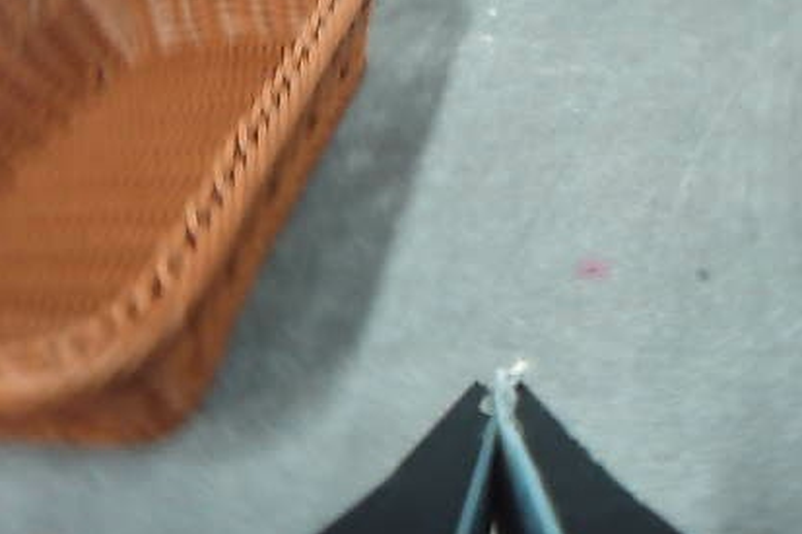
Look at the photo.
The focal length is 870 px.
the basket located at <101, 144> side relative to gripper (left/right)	left
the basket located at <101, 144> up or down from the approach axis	down
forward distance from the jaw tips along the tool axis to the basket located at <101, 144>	28 centimetres
